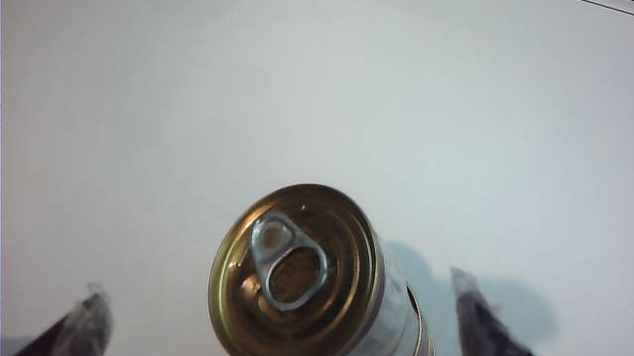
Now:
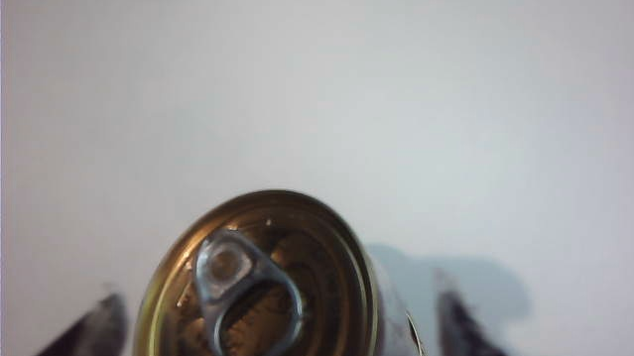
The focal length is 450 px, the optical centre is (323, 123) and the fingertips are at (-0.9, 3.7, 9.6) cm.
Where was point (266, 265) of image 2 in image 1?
[301, 237]
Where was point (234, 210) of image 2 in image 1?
[278, 199]
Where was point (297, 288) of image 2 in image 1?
[323, 251]
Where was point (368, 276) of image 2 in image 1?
[373, 242]
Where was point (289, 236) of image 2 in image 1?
[318, 218]
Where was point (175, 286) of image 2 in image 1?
[236, 252]
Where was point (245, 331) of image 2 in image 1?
[287, 281]
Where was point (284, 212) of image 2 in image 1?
[314, 200]
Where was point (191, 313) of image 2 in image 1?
[248, 270]
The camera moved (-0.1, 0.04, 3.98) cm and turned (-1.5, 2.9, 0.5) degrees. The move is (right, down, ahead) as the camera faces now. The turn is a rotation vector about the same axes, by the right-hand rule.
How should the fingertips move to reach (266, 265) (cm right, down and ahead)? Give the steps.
Match in image 1: (301, 237)
Lens distortion: small
Without the rotation = (301, 237) rotated by (1.5, -2.9, -0.5) degrees = (279, 225)
Parallax in y = 225 − 265 = -40 px
Pixels from centre = 225 − 123 = 102 px
Depth = (focal length × move down − pixels from centre × move ahead) ÷ parallax = (450 × 0.04 − 102 × 3.98) ÷ (-40) = (18 − 405.96) ÷ (-40) = -387.96 ÷ (-40) = 9.7 cm
Right of the camera = (x − centre x) × depth ÷ focal length = (266 − 323) × 9.7 ÷ 450 = -1.2 cm
Down from the camera = (y − centre y) × depth ÷ focal length = (265 − 123) × 9.7 ÷ 450 = 3.1 cm
Offset = (right, down, depth) − fingertips = (-1.2, 3.1, 9.7) − (-0.9, 3.7, 9.6) = (-0.3, -0.6, 0.1) cm
Would closing now pinch that exact spot? yes
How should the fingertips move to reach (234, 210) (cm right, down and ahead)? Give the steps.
Match in image 1: (278, 199)
Lens distortion: small
Without the rotation = (278, 199) rotated by (1.5, -2.9, -0.5) degrees = (256, 188)
Parallax in x = 256 − 234 = 22 px
Pixels from centre = 256 − 323 = -67 px
Depth = (focal length × move right − pixels from centre × move ahead) ÷ parallax = (450 × (-0.1) − (-67) × 3.98) ÷ 22 = (-45 − (-266.66)) ÷ 22 = 221.66 ÷ 22 = 10.1 cm
Right of the camera = (x − centre x) × depth ÷ focal length = (234 − 323) × 10.1 ÷ 450 = -2.0 cm
Down from the camera = (y − centre y) × depth ÷ focal length = (210 − 123) × 10.1 ÷ 450 = 2.0 cm
Offset = (right, down, depth) − fingertips = (-2.0, 2.0, 10.1) − (-0.9, 3.7, 9.6) = (-1.1, -1.7, 0.5) cm
Would closing now pinch that exact spot? maybe
